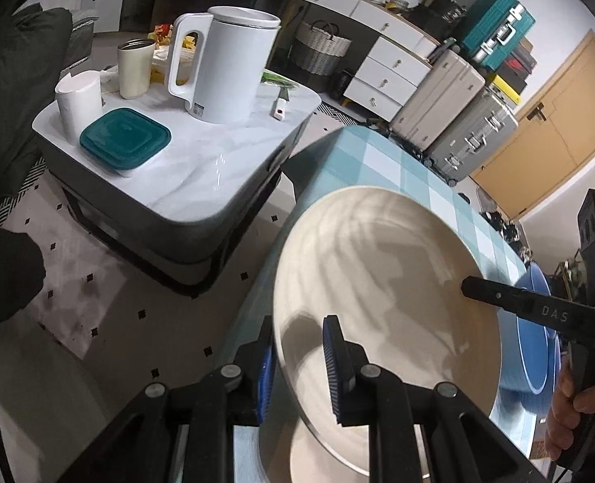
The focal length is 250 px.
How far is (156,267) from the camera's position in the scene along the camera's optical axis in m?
0.585

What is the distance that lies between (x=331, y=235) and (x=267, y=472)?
19.1 centimetres

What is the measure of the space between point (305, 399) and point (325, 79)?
168.9cm

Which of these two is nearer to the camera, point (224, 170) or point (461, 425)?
point (461, 425)

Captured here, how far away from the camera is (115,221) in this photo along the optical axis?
0.390 meters

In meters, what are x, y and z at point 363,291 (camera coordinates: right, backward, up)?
(0.045, -0.168, -0.034)

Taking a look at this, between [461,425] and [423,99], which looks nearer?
[461,425]

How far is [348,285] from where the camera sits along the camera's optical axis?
16.3cm

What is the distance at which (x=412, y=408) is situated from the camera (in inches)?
2.38

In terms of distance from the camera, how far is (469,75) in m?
0.932

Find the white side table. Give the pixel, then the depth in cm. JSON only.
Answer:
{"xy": [230, 157], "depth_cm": 40.1}

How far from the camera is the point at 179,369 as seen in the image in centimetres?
49.6

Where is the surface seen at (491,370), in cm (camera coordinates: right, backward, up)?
(15.9, -14.1, -10.2)

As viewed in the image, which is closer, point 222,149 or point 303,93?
point 222,149

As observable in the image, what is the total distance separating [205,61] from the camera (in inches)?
13.04

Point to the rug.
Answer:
(17,195)

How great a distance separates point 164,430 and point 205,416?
14 millimetres

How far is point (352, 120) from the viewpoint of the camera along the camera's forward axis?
1.400m

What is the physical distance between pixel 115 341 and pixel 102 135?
46.3cm
